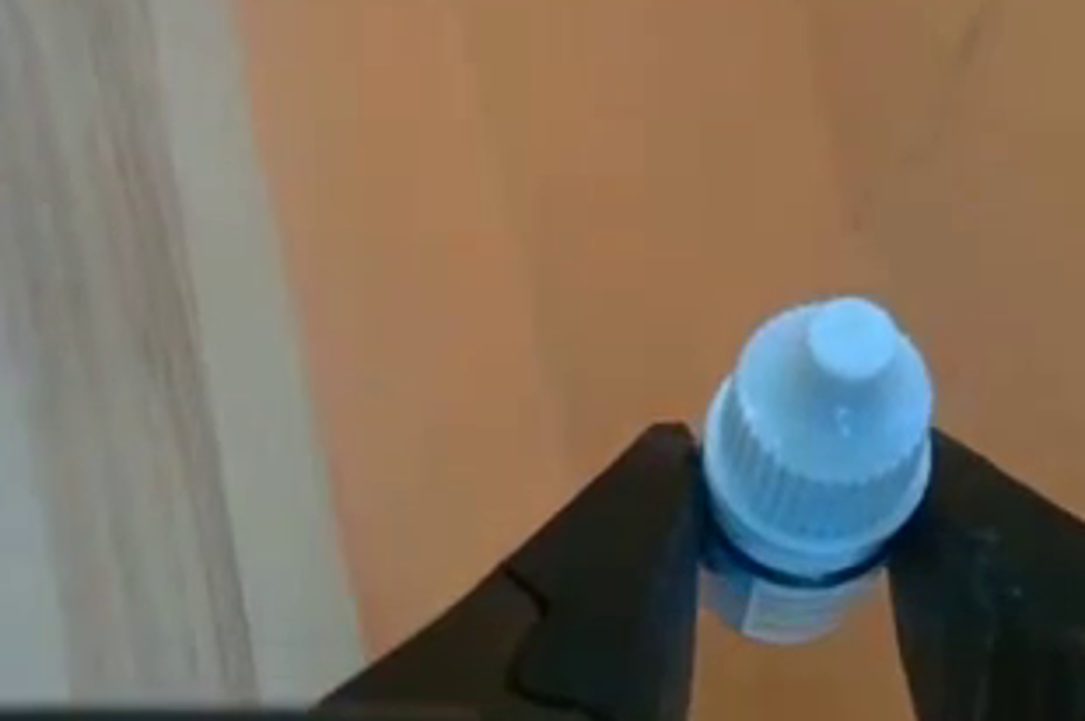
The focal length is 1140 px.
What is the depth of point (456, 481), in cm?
15.3
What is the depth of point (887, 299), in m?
0.154
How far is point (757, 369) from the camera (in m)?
0.086
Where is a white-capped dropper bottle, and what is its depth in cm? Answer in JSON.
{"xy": [820, 418], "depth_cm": 8.2}
